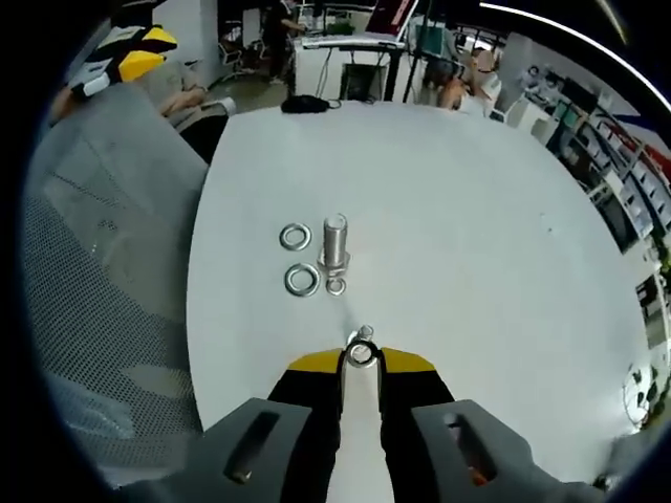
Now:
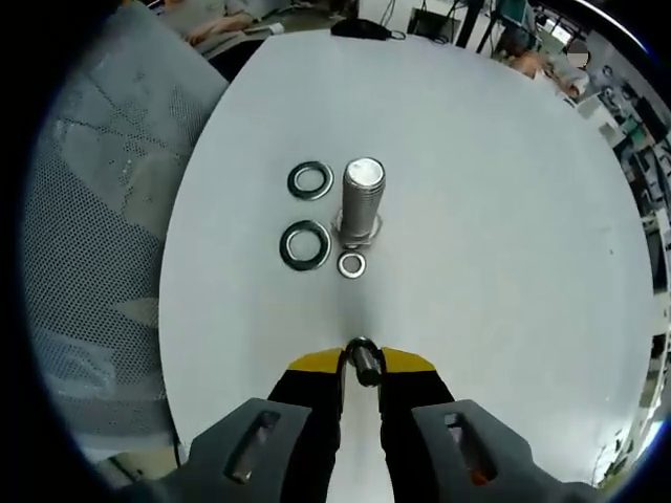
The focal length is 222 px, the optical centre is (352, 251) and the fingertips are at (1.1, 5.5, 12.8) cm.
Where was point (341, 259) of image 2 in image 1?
[328, 283]
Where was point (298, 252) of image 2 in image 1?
[297, 284]
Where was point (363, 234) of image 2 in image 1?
[339, 263]
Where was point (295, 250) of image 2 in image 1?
[295, 284]
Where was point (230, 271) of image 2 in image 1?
[248, 307]
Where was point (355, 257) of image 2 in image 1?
[337, 280]
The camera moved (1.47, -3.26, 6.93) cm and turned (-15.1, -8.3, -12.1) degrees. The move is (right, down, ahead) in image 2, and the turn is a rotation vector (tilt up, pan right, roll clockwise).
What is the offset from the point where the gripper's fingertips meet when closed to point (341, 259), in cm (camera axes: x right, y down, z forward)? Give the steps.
Match in image 1: (328, 283)
Lens distortion: small
Without the rotation = (328, 283) rotated by (15.1, 8.3, 12.1) degrees = (360, 222)
Disparity in y = 222 − 259 = -37 px
Pixels from centre = 222 − 251 = -29 px
Depth = (focal length × move down − pixels from centre × move ahead) / disparity = (222 × (-3.26) − (-29) × 6.93) / (-37) = (-723.72 − (-200.97)) / (-37) = -522.75 / (-37) = 14.1 cm
Right of the camera = (x − centre x) × depth / focal length = (341 − 352) × 14.1 / 222 = -0.7 cm
Down from the camera = (y − centre y) × depth / focal length = (259 − 251) × 14.1 / 222 = 0.5 cm
From the fingertips = (right, down, depth) − fingertips = (-0.7, 0.5, 14.1) − (1.1, 5.5, 12.8) = (-1.8, -5.0, 1.3) cm
Between the fingers? no
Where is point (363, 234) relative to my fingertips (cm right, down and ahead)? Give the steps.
Match in image 1: (339, 263)
Lens distortion: small
Without the rotation = (339, 263) rotated by (15.1, 8.3, 12.1) degrees = (375, 204)
Disparity in y = 204 − 234 = -30 px
Pixels from centre = 204 − 251 = -47 px
Depth = (focal length × move down − pixels from centre × move ahead) / disparity = (222 × (-3.26) − (-47) × 6.93) / (-30) = (-723.72 − (-325.71)) / (-30) = -398.01 / (-30) = 13.3 cm
Right of the camera = (x − centre x) × depth / focal length = (363 − 352) × 13.3 / 222 = 0.7 cm
Down from the camera = (y − centre y) × depth / focal length = (234 − 251) × 13.3 / 222 = -1.0 cm
From the fingertips = (right, down, depth) − fingertips = (0.7, -1.0, 13.3) − (1.1, 5.5, 12.8) = (-0.4, -6.5, 0.5) cm
Between the fingers? no
